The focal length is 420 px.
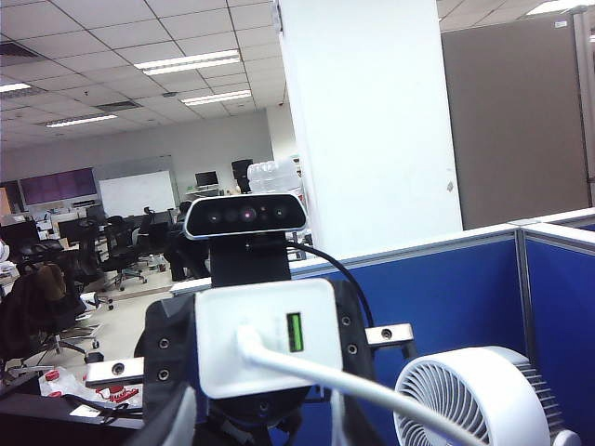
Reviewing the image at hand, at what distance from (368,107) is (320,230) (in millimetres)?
549

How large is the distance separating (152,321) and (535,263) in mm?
653

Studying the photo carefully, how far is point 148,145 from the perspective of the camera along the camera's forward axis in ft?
17.148

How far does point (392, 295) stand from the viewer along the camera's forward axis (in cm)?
67.5

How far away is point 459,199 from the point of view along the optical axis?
1.730 meters

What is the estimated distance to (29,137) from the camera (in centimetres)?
515.5

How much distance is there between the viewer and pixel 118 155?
522.4 centimetres

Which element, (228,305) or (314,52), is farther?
(314,52)

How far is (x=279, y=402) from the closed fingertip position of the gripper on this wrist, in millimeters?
139

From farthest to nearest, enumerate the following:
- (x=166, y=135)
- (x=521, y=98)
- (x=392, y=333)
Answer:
(x=166, y=135), (x=521, y=98), (x=392, y=333)

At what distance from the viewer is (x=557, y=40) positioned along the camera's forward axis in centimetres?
167.3

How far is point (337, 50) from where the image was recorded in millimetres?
1745

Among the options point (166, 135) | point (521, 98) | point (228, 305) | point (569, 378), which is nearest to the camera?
point (228, 305)

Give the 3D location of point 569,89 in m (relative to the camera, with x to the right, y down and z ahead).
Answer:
(1.062, -0.526, 1.690)

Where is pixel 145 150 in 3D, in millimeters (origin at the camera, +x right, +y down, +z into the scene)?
(-1940, -872, 5231)

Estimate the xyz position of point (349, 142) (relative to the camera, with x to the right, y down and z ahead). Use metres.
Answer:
(0.192, -0.329, 1.757)

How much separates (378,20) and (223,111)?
146.68 inches

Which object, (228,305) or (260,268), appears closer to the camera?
(228,305)

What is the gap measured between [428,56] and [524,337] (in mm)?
1333

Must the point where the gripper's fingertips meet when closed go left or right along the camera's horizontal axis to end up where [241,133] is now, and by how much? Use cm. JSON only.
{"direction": "left", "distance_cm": 75.8}

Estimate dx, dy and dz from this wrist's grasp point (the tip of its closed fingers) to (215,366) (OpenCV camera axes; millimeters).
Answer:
(-15, 3, 22)

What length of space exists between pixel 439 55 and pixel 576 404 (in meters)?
1.451

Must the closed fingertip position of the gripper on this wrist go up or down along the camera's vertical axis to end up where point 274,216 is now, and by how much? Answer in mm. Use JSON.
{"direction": "up", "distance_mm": 40}

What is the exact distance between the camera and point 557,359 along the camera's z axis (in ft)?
2.197

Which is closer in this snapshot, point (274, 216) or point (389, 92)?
point (274, 216)

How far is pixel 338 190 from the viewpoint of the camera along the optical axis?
176.9cm

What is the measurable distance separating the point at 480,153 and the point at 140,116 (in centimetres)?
444.7
